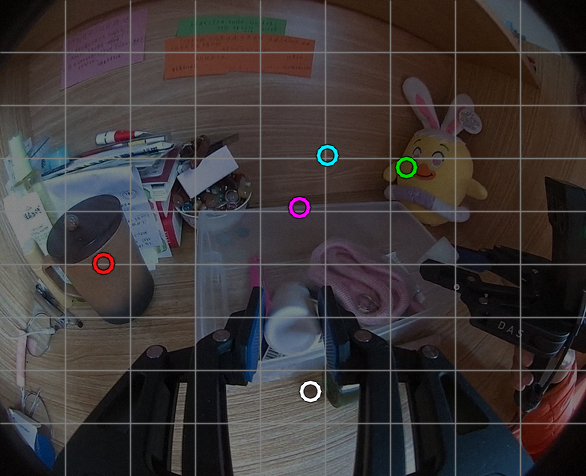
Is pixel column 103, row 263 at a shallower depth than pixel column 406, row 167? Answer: Yep.
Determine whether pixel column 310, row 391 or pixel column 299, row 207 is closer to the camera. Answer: pixel column 310, row 391
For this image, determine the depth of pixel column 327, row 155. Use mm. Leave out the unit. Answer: 369
